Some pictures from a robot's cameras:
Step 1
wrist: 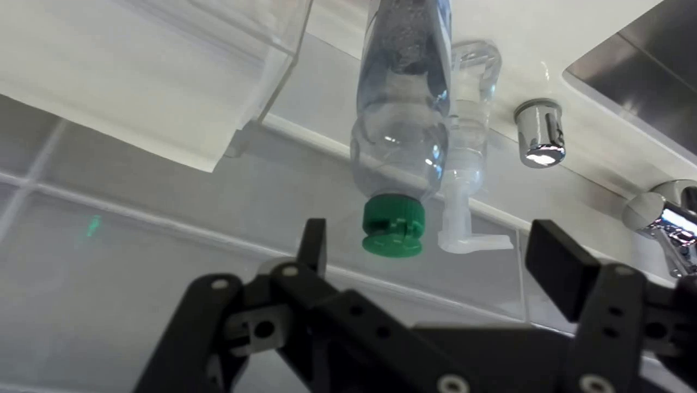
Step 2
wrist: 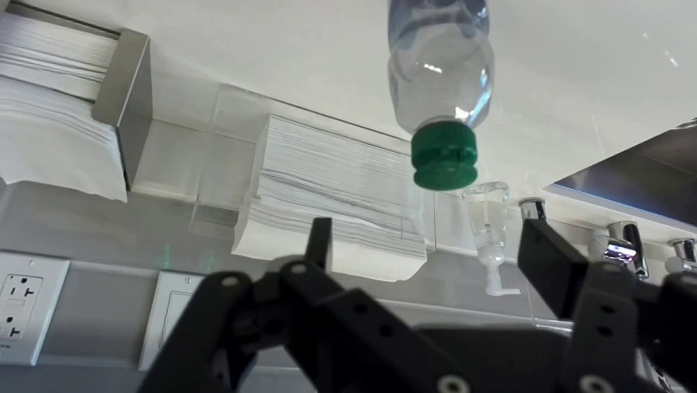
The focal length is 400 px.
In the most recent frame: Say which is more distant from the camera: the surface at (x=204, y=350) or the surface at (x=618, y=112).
The surface at (x=618, y=112).
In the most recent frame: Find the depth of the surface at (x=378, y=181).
0.534 meters.
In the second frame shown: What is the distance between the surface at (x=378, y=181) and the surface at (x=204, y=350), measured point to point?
0.457 meters.
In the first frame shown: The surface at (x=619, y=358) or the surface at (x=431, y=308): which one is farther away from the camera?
The surface at (x=431, y=308).
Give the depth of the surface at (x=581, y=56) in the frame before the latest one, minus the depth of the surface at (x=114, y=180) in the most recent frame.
-0.074 meters.
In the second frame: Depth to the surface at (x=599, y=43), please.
0.389 meters.
